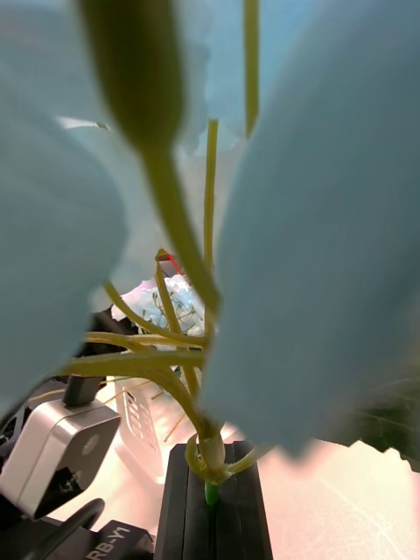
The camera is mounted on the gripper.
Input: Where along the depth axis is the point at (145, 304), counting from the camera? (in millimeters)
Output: 628
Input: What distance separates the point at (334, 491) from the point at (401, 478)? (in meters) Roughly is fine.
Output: 0.07
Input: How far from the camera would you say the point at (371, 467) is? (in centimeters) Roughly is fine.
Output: 40
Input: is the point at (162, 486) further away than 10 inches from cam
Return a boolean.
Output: True
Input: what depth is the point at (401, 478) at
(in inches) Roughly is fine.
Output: 15
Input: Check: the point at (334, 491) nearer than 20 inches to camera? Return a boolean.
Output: True
